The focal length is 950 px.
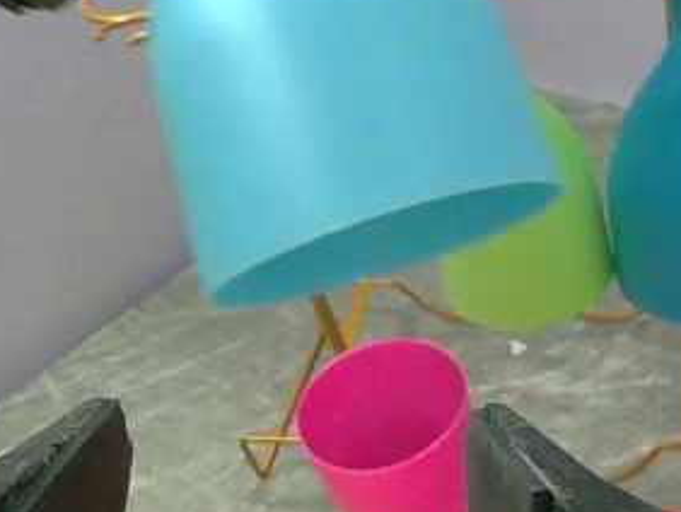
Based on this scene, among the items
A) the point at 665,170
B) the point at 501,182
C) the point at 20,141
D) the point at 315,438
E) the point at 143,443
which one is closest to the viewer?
the point at 501,182

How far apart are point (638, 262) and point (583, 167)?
0.048 meters

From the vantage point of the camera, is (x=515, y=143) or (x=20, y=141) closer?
(x=515, y=143)

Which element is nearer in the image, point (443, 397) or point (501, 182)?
point (501, 182)

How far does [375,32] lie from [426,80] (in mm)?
13

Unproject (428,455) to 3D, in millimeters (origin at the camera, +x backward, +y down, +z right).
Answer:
(-410, 87, 38)

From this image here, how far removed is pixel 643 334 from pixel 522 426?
555 mm

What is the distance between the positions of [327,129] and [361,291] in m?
0.558

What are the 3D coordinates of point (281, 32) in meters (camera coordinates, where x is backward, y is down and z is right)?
(-0.180, -0.042, -0.011)

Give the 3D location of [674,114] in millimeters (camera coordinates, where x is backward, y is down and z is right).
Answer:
(-381, -56, 133)

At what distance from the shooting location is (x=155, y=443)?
701 mm

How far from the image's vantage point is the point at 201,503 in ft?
2.107

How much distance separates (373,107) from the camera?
0.174 m

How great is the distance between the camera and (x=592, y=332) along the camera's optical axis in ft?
2.184

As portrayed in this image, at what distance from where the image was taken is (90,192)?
31.95 inches

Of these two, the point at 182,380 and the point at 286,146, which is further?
the point at 182,380

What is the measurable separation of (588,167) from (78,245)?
1.711 ft

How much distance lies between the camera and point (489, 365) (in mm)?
668

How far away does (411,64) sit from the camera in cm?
17.7

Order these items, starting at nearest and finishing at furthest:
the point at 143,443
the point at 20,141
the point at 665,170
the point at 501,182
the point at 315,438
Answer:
1. the point at 501,182
2. the point at 665,170
3. the point at 315,438
4. the point at 143,443
5. the point at 20,141

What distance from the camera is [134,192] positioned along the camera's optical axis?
2.745ft

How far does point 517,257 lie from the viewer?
0.419 m

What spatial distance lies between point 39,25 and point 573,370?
0.477 m
